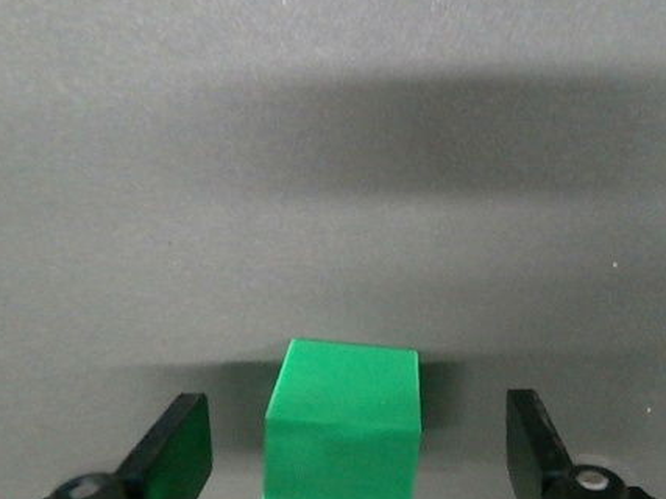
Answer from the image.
The camera sees the green cube seen at (342, 443) at a depth of 0.14 m.
Between the surface at (523, 281) and the surface at (155, 484), the more distant from the lens is the surface at (523, 281).
The camera depth at the surface at (287, 381) is 0.15 m.
In this image, the depth of the surface at (177, 92) is roughly 0.14 m.
The z-distance from the camera to the surface at (421, 275) is 0.15 m.
The estimated depth of the surface at (493, 328) from the camera is 0.16 m.
Seen from the camera, the surface at (660, 226) lies at a depth of 0.14 m.
The estimated distance from the green cube seen at (342, 443) to the surface at (493, 328) is 0.05 m.
